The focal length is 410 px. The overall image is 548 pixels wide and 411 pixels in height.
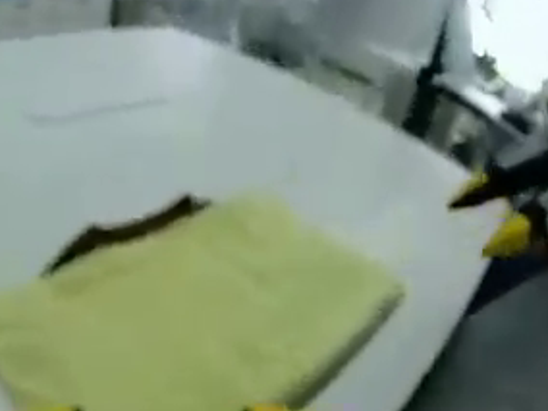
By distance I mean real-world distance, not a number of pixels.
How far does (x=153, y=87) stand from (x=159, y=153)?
28.2cm

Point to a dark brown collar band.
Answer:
(114, 234)

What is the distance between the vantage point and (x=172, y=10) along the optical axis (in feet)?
8.36

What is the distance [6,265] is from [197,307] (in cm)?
17.3

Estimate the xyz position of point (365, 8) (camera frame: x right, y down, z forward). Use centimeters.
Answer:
(122.3, -230.7, 446.1)

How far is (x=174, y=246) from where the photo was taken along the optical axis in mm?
375

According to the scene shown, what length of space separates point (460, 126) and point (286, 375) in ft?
8.68

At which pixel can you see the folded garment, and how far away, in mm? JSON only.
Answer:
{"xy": [170, 346], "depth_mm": 287}

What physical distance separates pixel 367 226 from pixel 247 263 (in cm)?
20.5

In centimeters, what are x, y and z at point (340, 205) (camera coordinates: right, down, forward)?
(9.1, -0.1, 55.5)

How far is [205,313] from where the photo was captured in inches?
12.81

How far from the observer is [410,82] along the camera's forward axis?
7.594 feet

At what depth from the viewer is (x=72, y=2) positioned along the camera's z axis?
2104mm

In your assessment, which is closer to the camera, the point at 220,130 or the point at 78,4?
the point at 220,130

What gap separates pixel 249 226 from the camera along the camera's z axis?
0.43 metres

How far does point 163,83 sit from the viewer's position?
0.79m

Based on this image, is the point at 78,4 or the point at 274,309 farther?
the point at 78,4

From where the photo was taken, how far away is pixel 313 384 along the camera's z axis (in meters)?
0.30

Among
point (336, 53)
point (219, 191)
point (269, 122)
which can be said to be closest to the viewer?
point (219, 191)
